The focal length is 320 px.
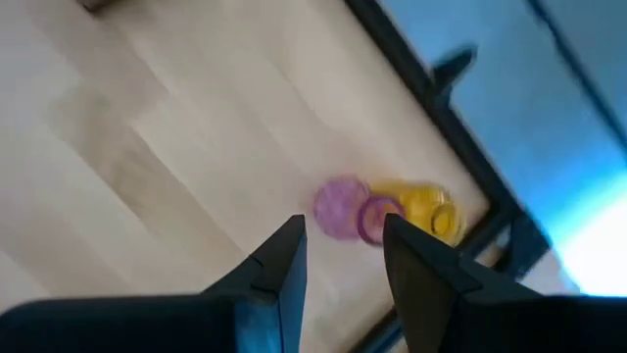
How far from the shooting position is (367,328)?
0.336 meters

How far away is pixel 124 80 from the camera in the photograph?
10.95 inches

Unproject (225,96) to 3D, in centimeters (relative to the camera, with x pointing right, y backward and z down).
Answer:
(-8.1, -29.8, -7.6)

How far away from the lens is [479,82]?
1.182ft

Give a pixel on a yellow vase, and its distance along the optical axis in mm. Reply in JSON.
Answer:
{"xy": [430, 212], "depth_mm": 263}

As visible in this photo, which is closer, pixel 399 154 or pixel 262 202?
pixel 262 202

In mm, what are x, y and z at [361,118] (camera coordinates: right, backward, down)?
(49, -330, -61)

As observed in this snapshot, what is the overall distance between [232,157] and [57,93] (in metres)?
0.153

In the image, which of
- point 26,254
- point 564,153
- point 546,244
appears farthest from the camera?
point 564,153

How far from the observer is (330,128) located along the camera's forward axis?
32.3cm

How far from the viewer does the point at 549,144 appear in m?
0.386

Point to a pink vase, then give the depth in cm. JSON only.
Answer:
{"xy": [341, 207], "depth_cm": 32.0}

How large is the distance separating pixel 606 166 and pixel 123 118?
1.840ft

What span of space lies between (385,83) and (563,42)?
247 mm

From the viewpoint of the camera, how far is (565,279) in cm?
38.9

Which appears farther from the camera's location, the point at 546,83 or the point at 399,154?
the point at 546,83

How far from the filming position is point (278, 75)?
1.015 ft

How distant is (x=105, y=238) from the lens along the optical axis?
0.277 m

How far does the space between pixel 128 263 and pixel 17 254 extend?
84mm
